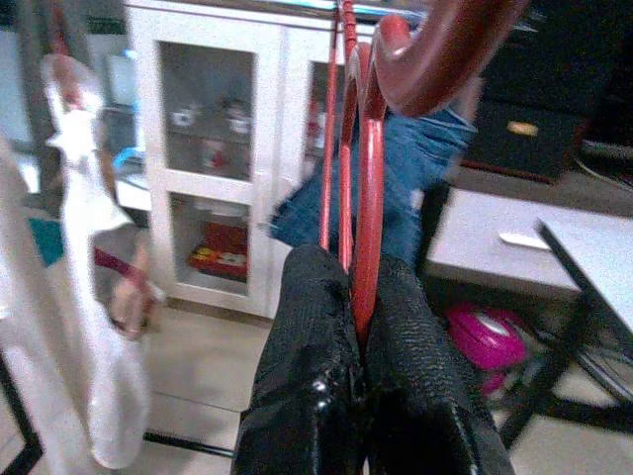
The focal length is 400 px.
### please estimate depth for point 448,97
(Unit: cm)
It's about 5.2 cm away.

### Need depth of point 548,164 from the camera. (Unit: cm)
The camera is 91.5 cm from point 548,164.

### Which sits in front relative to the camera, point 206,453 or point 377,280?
Pretty sure it's point 377,280.

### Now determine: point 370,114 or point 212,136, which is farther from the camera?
It's point 212,136.

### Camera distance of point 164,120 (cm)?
Maybe 99.2 cm.

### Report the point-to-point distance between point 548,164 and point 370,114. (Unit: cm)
Straight line: 100.9 cm.

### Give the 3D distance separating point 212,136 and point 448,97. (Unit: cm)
Estimated: 104.3 cm.

